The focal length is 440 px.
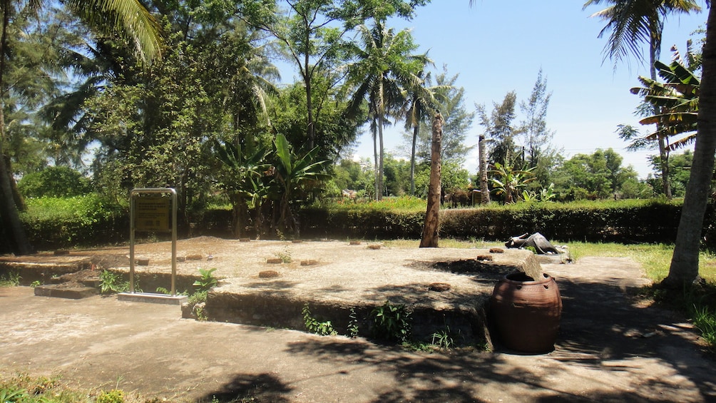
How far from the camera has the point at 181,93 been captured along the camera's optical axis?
13.2 m

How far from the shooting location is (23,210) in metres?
12.4

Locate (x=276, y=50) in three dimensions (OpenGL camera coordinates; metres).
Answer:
(-4.57, 8.43, -24.69)

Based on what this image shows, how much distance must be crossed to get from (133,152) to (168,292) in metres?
7.52

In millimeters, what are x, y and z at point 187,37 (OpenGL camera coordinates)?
(-7072, 6792, -18250)

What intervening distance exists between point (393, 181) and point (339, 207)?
44692mm

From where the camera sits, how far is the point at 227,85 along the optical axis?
1463 cm

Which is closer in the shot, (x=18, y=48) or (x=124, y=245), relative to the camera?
(x=124, y=245)

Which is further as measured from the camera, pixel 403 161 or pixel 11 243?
pixel 403 161

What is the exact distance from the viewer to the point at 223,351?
4531 millimetres

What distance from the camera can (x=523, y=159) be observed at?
32.1 m

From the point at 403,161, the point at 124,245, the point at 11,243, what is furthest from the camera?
the point at 403,161

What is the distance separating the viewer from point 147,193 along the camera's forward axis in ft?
25.0

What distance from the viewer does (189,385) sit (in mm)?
3701

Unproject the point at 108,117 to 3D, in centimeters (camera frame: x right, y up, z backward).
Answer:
(-721, 243, -1274)

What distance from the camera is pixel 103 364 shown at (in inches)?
164

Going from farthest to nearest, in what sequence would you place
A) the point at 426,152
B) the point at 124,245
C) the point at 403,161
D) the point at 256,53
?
1. the point at 403,161
2. the point at 426,152
3. the point at 256,53
4. the point at 124,245

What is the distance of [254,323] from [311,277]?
1.42 metres

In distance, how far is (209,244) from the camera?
1182cm

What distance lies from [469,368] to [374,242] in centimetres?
916

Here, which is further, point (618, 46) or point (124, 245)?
point (124, 245)

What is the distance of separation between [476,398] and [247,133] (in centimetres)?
1310

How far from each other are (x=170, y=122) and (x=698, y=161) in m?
13.3
